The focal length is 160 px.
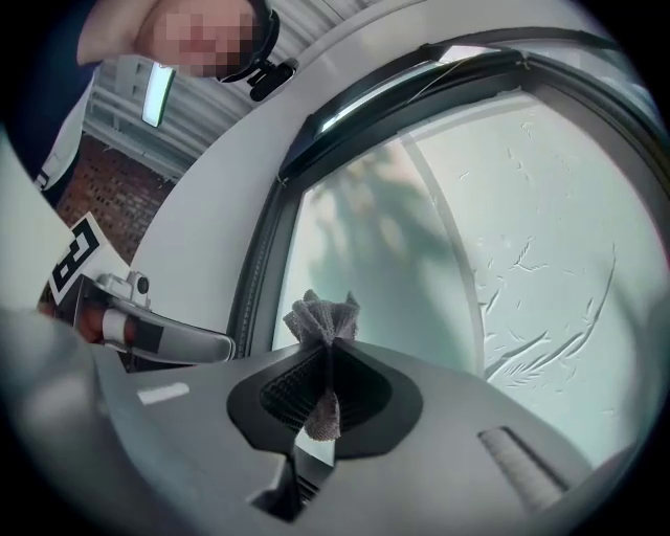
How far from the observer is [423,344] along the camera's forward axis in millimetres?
172

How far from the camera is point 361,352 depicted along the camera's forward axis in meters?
0.08

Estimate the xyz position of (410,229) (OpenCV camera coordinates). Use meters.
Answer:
(0.125, -0.060, 0.243)

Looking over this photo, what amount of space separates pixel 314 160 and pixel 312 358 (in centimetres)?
54.3

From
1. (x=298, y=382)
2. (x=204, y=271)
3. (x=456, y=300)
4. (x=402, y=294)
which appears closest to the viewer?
(x=298, y=382)

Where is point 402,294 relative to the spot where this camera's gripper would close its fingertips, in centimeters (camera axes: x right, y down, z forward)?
(10.4, -1.2, 10.9)

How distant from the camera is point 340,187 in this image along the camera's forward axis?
0.42 m

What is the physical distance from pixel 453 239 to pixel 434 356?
0.523ft

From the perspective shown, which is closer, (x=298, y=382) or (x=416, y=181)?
(x=298, y=382)

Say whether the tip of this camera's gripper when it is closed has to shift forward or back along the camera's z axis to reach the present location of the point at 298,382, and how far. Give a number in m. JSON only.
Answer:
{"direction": "back", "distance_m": 0.034}

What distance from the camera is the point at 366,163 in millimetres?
387

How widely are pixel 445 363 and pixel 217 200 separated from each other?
2.158 ft

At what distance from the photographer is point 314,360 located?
86 mm

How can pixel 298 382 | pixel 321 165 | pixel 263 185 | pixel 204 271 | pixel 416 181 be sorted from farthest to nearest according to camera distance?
1. pixel 263 185
2. pixel 321 165
3. pixel 204 271
4. pixel 416 181
5. pixel 298 382

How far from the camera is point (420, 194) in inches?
9.98

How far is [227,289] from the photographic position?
0.40m

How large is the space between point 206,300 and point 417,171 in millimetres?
587

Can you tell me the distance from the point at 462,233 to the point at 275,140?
3.064 feet

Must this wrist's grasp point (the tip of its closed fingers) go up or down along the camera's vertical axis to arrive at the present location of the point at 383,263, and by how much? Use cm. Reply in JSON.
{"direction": "up", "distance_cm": 5.8}

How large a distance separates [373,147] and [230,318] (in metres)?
0.63

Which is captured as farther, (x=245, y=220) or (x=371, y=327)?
(x=245, y=220)

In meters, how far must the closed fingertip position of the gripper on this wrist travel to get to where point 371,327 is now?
0.14

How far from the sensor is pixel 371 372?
0.07 m

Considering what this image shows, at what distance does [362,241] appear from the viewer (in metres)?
0.30

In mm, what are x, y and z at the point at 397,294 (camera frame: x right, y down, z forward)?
(91, 42, 220)

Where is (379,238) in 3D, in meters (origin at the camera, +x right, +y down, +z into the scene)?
(0.081, -0.050, 0.277)
